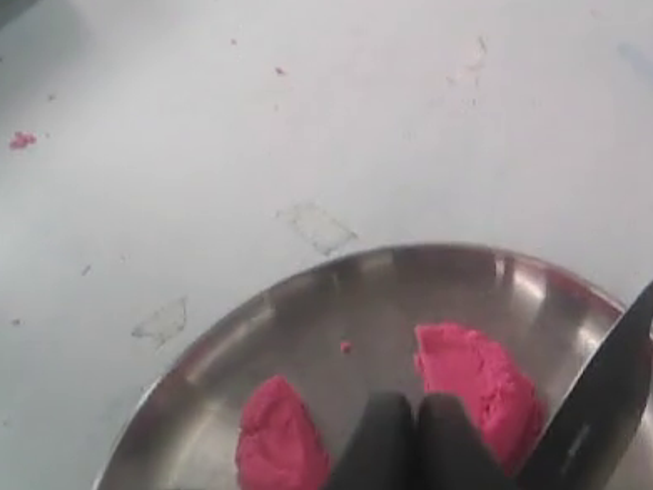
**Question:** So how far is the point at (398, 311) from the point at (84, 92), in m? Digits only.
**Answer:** 0.326

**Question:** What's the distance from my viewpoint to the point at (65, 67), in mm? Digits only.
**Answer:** 622

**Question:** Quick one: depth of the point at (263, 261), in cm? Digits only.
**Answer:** 43.9

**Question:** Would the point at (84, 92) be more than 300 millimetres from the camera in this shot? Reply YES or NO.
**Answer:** YES

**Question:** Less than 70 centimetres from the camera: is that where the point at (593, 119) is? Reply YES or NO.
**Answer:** YES

